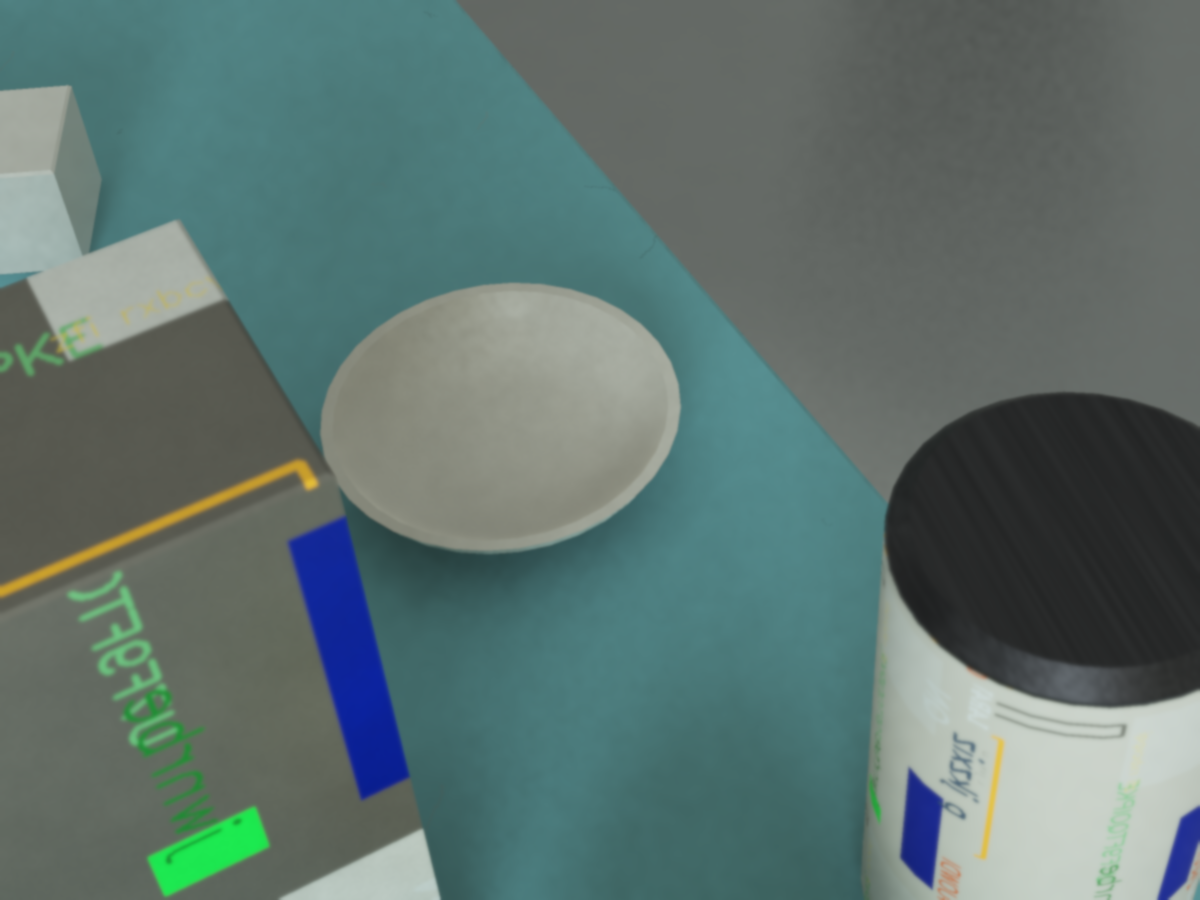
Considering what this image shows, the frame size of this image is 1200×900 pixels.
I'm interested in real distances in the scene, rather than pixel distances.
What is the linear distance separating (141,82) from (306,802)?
1.133ft

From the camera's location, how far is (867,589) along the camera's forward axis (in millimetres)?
479

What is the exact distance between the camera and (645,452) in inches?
19.52

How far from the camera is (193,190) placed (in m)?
0.59

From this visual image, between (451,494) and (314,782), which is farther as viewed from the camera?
(451,494)

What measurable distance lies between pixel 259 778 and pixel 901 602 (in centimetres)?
10.8

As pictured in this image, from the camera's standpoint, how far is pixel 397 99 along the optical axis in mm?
611

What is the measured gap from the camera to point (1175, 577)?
0.33 metres

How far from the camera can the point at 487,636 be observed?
477 millimetres

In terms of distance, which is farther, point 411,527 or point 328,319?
point 328,319

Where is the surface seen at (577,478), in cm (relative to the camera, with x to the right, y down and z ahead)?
(-0.6, 0.7, 50.2)

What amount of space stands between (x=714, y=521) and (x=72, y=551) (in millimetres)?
236

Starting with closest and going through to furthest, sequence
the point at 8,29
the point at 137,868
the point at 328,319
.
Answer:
the point at 137,868
the point at 328,319
the point at 8,29

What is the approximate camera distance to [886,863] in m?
0.39

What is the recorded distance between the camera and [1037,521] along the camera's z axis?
33.4 cm

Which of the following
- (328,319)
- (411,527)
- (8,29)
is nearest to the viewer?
(411,527)

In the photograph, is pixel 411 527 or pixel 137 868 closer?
pixel 137 868

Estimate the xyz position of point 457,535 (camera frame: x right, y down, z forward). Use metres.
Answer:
(-0.034, 0.021, 0.488)

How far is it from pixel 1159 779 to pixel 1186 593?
0.03m

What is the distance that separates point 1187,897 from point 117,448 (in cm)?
21.9

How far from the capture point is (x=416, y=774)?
453mm

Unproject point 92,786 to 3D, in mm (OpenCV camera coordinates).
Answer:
(-77, 51, 308)

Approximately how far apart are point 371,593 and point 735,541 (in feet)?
0.29
